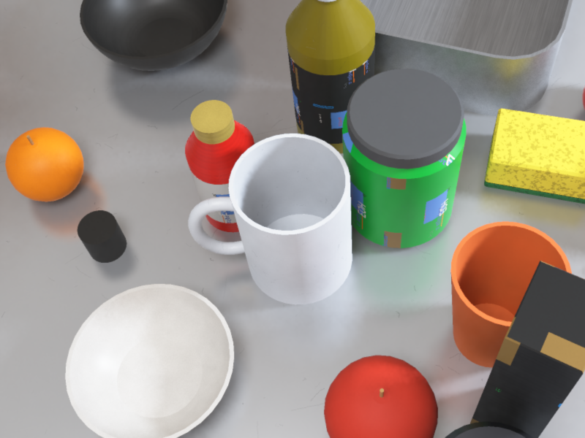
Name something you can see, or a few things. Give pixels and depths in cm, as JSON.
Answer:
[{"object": "bottle", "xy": [216, 155], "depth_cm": 55.8}, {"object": "bowl", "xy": [150, 363], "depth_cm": 57.8}, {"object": "mug", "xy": [287, 201], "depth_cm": 61.8}, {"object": "jar", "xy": [403, 155], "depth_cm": 51.3}]

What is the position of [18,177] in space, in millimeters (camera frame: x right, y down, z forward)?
(-222, -34, 626)

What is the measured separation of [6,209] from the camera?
667 mm

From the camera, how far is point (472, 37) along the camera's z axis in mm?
724

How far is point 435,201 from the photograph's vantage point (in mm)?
562

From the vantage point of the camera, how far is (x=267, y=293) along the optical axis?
60.0 cm

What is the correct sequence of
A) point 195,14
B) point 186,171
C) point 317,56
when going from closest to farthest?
point 317,56 → point 186,171 → point 195,14

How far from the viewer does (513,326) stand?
37.2 cm

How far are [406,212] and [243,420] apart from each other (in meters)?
0.19

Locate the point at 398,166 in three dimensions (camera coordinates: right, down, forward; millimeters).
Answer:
(72, -36, 521)

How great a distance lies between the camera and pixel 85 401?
54.4 cm

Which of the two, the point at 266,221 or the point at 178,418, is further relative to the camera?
the point at 266,221

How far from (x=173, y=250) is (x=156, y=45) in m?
0.23

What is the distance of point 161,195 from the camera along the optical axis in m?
0.66

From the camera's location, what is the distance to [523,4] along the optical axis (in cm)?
74.1

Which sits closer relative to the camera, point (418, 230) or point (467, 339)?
point (467, 339)

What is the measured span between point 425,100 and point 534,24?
254 millimetres

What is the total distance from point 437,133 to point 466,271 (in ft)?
0.32
